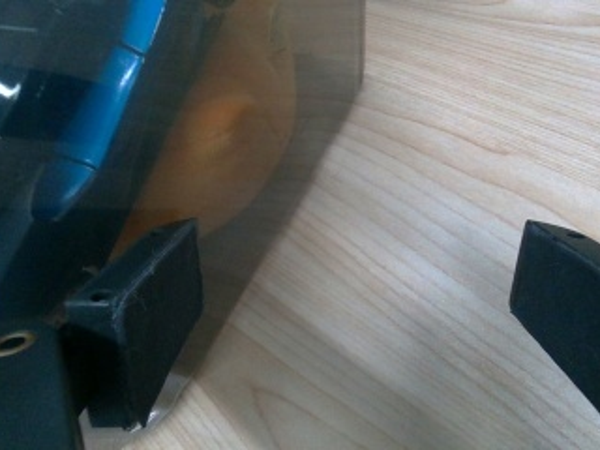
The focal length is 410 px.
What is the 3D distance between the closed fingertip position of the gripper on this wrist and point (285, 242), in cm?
5.2

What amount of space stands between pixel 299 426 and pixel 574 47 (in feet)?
0.65

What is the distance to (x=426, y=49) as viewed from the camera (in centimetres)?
20.1

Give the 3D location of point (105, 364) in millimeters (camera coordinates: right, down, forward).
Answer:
(-31, 22, 66)

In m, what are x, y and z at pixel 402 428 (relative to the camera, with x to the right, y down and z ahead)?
(0.030, 0.060, 0.118)

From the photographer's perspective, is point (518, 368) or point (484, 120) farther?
point (484, 120)

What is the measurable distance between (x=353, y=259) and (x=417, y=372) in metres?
0.04

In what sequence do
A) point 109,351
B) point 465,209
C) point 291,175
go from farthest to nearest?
point 291,175
point 465,209
point 109,351

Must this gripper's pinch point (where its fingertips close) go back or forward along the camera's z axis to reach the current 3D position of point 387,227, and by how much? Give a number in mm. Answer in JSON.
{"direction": "forward", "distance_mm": 42}

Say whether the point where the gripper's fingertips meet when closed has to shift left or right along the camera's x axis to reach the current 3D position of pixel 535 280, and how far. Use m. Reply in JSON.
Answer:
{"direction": "right", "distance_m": 0.039}

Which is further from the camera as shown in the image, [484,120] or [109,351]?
[484,120]

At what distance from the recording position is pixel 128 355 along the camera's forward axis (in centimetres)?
6.6

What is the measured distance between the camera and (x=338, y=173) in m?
0.17

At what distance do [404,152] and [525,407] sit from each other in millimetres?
103

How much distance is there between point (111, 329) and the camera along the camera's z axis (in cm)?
6.4

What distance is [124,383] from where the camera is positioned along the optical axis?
0.07 meters

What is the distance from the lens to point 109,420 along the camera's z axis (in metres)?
0.07

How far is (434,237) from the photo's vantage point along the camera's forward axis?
0.484 feet

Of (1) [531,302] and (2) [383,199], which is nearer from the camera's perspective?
(1) [531,302]

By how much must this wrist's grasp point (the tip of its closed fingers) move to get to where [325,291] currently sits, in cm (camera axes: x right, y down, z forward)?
(-0.4, 1.7, 3.4)

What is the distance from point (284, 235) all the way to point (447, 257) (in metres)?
0.06

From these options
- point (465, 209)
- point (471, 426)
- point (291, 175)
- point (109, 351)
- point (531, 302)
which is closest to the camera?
point (109, 351)

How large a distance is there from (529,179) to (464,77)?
63mm

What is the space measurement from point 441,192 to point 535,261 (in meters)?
0.07

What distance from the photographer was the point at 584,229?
5.36 inches

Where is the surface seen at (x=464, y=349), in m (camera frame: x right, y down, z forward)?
(0.052, 0.039, 0.125)

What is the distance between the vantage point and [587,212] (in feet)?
0.46
